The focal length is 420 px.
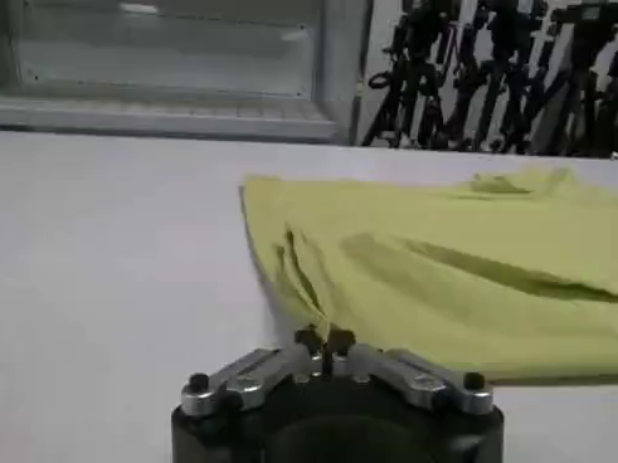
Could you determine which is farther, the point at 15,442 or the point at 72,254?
the point at 72,254

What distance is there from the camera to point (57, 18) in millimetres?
1083

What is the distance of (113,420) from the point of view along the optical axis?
0.521 ft

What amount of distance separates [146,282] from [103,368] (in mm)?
65

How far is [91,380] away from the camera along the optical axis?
0.17 meters

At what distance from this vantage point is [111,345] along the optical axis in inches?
7.59

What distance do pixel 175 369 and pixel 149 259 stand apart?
3.78 inches

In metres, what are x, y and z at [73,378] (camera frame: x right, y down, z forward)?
(-0.101, 0.063, 0.174)

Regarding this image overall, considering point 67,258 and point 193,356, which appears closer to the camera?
point 193,356

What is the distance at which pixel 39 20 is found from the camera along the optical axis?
107.9cm

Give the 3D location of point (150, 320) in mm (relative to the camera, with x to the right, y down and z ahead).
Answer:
(-82, 46, 211)

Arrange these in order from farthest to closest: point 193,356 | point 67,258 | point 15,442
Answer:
point 67,258, point 193,356, point 15,442

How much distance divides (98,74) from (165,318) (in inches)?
45.41

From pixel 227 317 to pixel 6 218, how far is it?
0.638 ft

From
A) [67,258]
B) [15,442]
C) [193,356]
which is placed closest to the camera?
[15,442]

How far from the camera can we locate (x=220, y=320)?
0.21 m

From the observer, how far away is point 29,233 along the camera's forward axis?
27.3cm

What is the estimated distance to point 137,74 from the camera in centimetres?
114.6

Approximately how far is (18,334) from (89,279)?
0.160ft

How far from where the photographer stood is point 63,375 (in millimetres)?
175

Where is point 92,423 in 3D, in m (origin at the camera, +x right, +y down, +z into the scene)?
(-0.084, 0.074, 0.157)

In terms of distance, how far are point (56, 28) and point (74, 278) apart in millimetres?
1166
